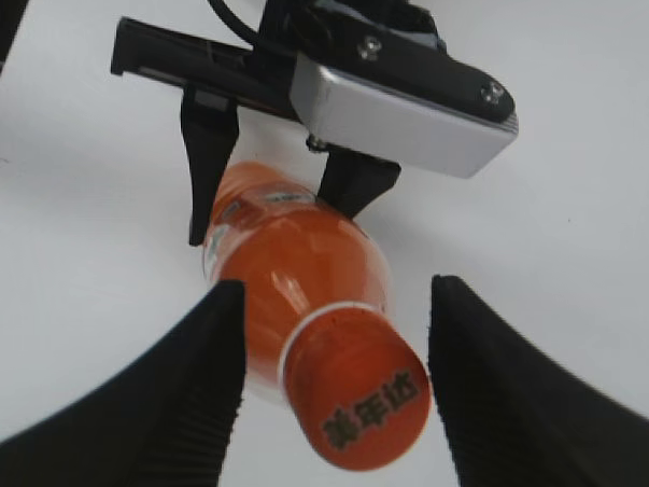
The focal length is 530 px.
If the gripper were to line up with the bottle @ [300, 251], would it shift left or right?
Left
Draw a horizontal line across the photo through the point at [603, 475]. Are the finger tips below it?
No
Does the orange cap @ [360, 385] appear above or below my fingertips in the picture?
Below
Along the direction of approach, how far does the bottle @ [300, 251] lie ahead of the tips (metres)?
0.028 metres
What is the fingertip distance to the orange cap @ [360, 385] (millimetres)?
17 millimetres
